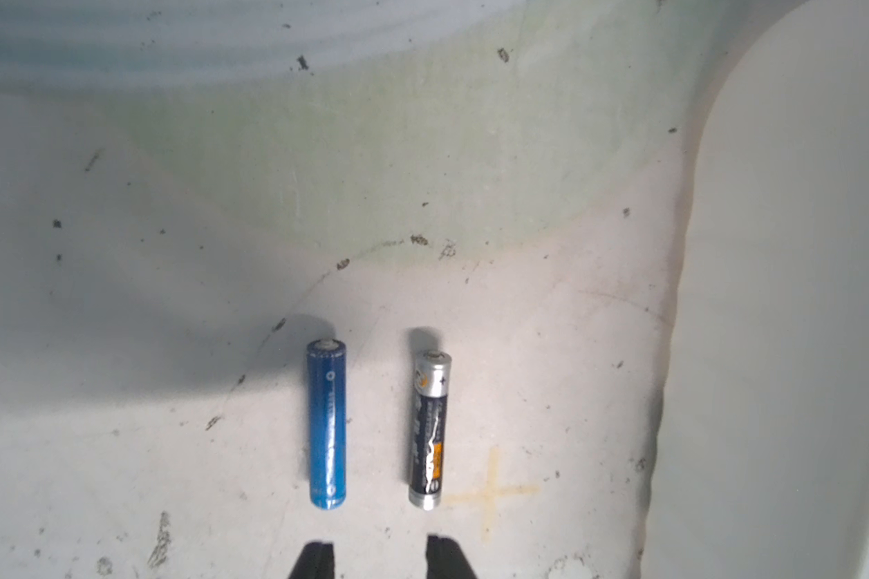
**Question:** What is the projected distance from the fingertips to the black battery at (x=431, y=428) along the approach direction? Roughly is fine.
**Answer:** 34 millimetres

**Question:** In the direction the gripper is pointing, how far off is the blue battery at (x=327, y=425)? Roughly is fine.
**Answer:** 30 millimetres

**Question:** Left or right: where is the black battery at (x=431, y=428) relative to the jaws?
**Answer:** right

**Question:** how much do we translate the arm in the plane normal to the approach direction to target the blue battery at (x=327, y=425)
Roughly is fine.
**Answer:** 14 millimetres left, 0 millimetres up

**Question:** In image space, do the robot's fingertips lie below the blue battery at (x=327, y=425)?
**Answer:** yes

